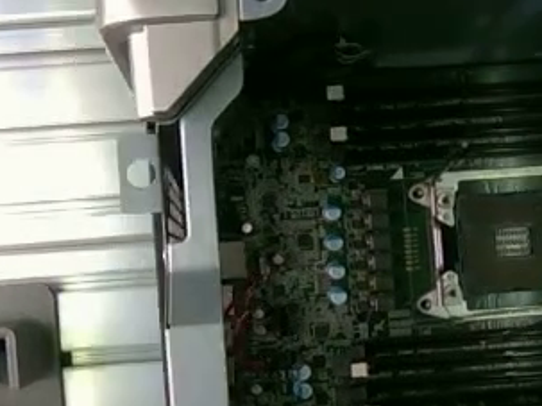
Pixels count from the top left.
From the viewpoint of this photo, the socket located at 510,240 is 362 mm away.
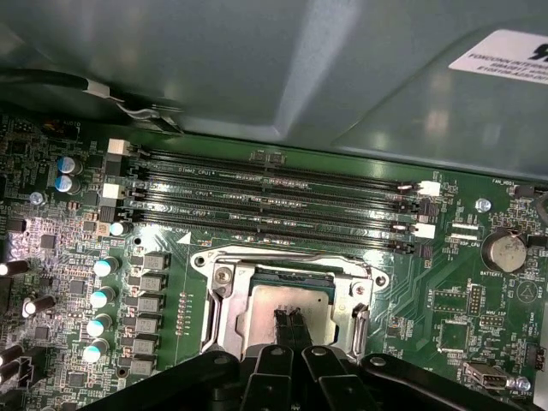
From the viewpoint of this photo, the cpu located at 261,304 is 169 mm away.
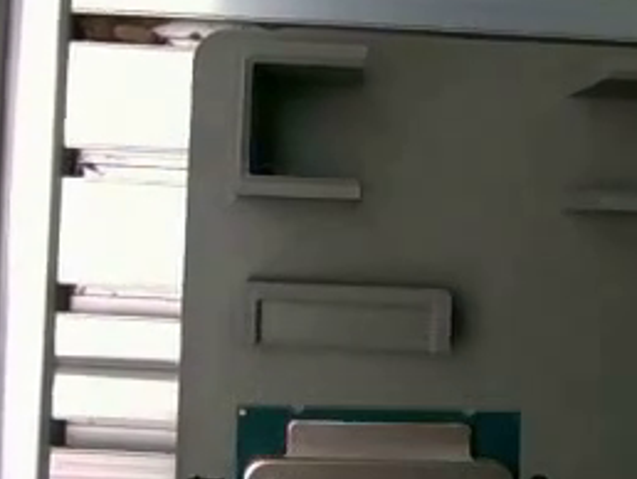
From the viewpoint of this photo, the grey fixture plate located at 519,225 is 279 mm away.
